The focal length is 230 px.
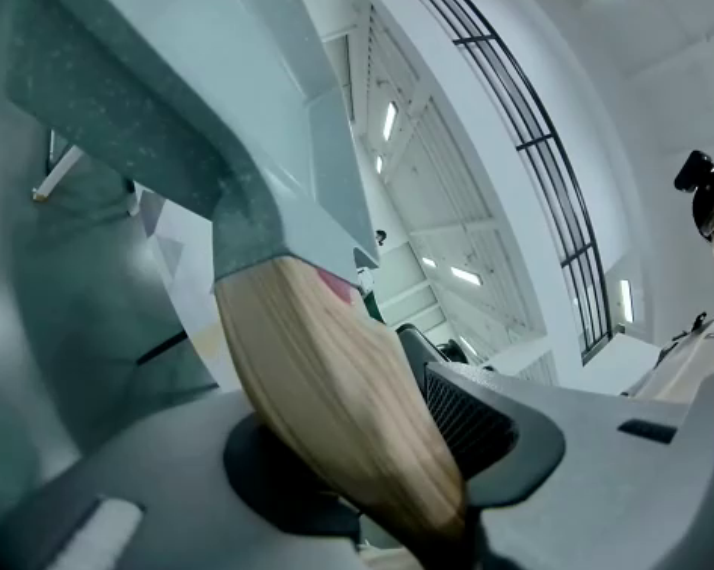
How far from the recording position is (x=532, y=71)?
66.15 inches

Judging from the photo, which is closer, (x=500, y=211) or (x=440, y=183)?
(x=500, y=211)

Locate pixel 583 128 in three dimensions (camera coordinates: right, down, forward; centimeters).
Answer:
(315.4, -217.6, 178.9)

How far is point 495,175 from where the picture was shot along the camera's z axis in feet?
6.032

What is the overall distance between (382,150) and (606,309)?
607.2 centimetres

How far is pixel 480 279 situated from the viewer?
356.3cm

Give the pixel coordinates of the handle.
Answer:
[344,409]

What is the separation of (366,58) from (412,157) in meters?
2.282

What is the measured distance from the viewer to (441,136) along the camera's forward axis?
8.741ft

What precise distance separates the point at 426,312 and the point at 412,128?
604.2 cm

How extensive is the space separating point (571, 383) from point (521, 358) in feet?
3.694

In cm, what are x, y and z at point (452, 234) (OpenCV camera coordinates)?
(186.9, -98.9, 415.4)

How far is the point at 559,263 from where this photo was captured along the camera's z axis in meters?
1.956

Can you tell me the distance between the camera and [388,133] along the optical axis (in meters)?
3.622

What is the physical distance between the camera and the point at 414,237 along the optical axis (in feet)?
22.445

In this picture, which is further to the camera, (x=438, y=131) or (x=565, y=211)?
(x=438, y=131)

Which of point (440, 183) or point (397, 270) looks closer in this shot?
point (440, 183)

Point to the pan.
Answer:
(187, 71)

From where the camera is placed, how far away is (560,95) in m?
1.713
